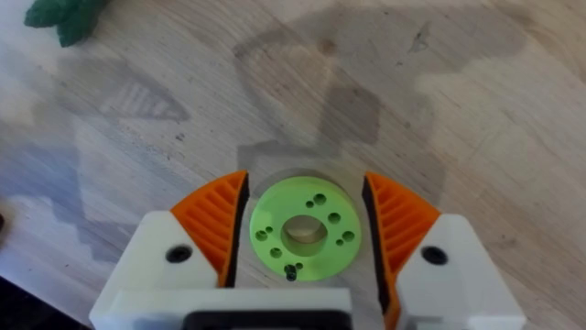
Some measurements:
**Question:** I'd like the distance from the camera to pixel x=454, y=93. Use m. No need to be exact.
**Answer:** It's 0.24 metres away.

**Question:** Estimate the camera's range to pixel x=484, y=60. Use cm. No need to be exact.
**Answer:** That's 23 centimetres.

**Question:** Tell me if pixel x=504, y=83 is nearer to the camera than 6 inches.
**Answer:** No

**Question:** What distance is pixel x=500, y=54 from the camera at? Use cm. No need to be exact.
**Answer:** Its depth is about 23 centimetres.

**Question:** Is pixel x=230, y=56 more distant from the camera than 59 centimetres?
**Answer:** No

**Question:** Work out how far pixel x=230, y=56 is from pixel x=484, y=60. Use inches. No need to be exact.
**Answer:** Just about 7 inches.

